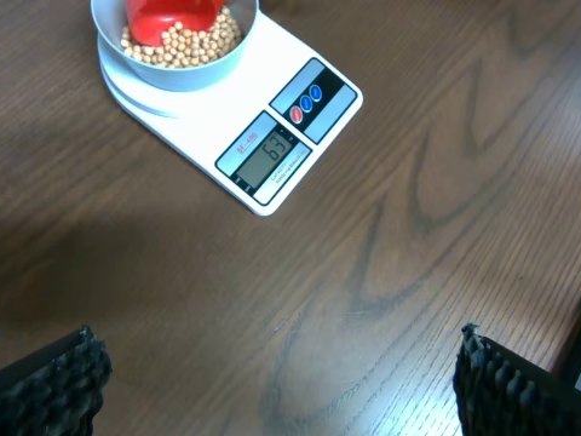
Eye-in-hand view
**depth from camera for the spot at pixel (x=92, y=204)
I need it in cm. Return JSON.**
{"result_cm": 31.9}

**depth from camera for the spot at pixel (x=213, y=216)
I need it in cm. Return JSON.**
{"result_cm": 33.1}

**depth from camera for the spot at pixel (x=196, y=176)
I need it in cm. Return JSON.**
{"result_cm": 33.8}

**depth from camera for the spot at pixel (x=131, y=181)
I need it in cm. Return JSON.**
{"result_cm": 32.9}

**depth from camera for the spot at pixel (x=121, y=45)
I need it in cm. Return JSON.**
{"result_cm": 30.9}

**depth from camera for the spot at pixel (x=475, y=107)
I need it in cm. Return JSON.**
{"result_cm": 39.7}

